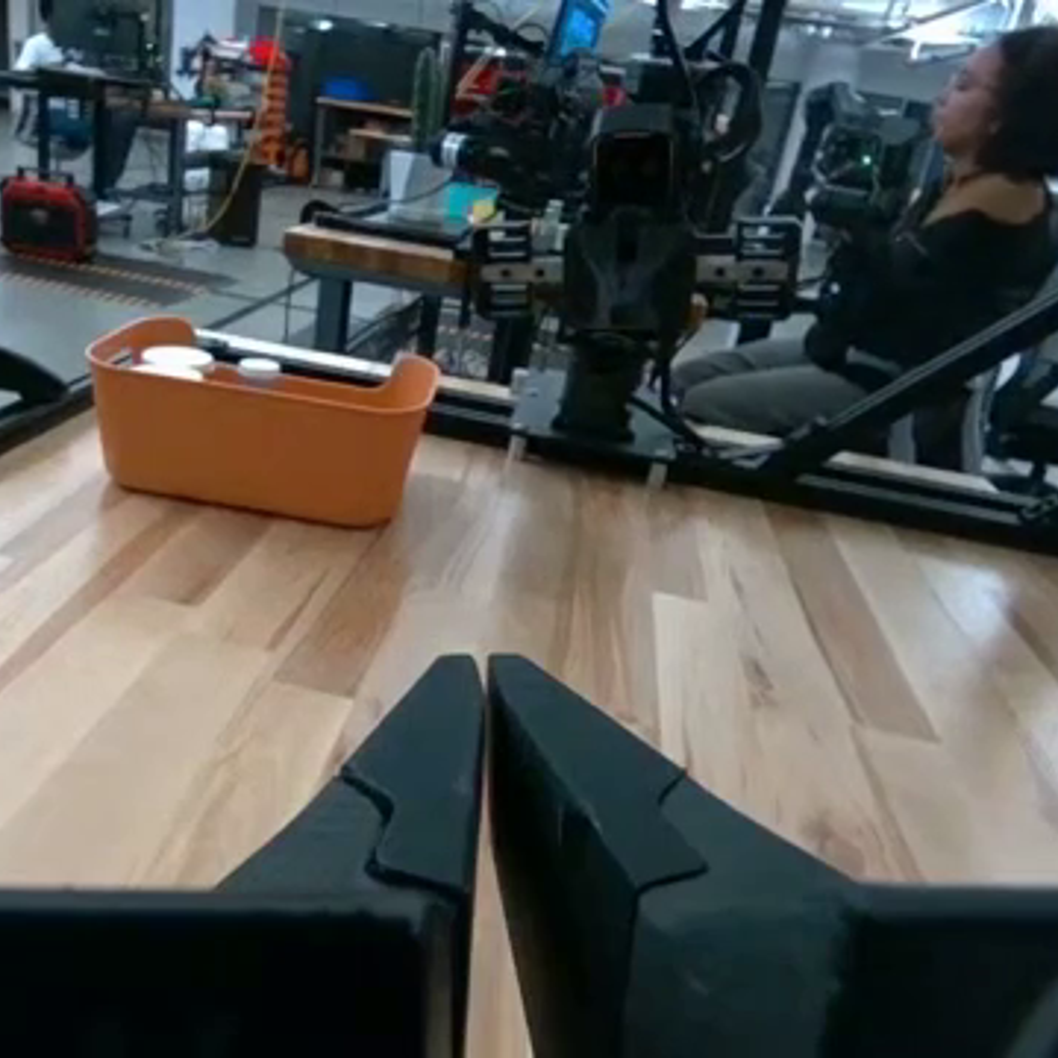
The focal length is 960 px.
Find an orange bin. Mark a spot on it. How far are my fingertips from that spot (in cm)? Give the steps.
Where the fingertips would meet: at (497, 703), depth ≈ 11.0 cm
Orange bin: at (295, 445), depth ≈ 53.3 cm
Ahead = object depth - fingertip depth = 53.3 - 11.0 = 42.3 cm
Right of the fingertips ≈ -7.4 cm
Down from the fingertips ≈ -7.0 cm
Distance = √(ahead² + right² + down²) = √(42.3² + (-7.4)² + (-7.0)²) = 43.5 cm
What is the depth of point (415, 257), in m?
1.680
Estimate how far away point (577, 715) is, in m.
0.087
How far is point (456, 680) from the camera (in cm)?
9.7
